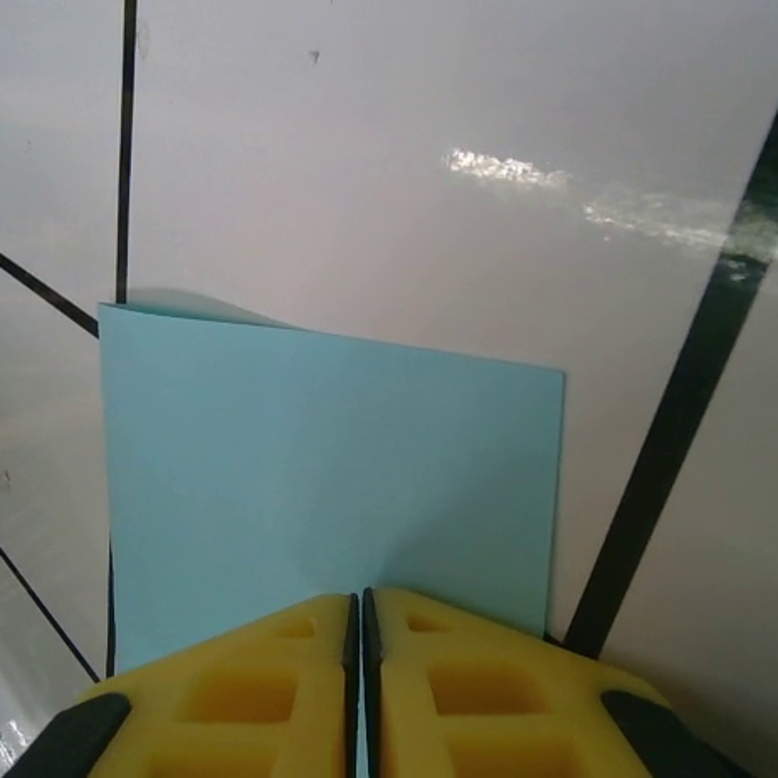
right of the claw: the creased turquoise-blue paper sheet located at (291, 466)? No.
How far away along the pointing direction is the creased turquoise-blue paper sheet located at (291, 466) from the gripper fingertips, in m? Close to 0.017 metres.
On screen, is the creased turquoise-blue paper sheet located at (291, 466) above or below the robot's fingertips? In the photo, the creased turquoise-blue paper sheet located at (291, 466) is above the robot's fingertips.
